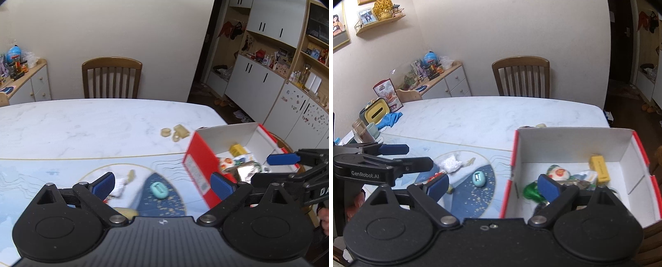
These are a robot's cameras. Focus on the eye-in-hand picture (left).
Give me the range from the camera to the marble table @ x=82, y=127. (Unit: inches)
approximately 16.8 inches

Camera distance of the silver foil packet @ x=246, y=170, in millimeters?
approximately 306 millimeters

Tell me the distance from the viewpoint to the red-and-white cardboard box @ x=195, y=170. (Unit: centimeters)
approximately 34.8 centimeters

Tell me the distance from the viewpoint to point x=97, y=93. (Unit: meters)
approximately 1.131 meters

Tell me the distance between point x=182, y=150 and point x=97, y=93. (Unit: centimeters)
approximately 98.2 centimeters

